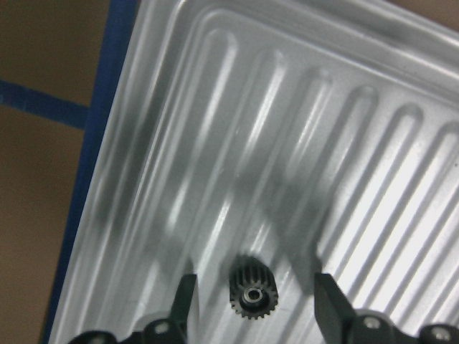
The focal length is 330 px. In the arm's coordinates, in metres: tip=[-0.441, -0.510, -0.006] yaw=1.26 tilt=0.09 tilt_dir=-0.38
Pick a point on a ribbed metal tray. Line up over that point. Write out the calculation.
Ribbed metal tray: pixel (282, 132)
Going straight down, the gripper lands at: (255, 292)
Error right in the picture ≈ 0.012 m
Error up in the picture ≈ 0.077 m
Picture right, in the arm's axes = (cos(yaw), sin(yaw)) = (cos(1.26), sin(1.26)) = (0.306, 0.952)
Picture up, in the arm's axes = (-sin(yaw), cos(yaw)) = (-0.952, 0.306)
Move = error right × picture right + error up × picture up = 0.012 × (0.306, 0.952) + 0.077 × (-0.952, 0.306) = (-0.070, 0.035) m
Goal = tip + move = (-0.441, -0.510) + (-0.070, 0.035) = (-0.511, -0.475) m
Length of the move = √((-0.070)² + 0.035²) = 0.078 m
Lined up before moving (within 0.02 m)? 0.078 ≥ 0.02, so no
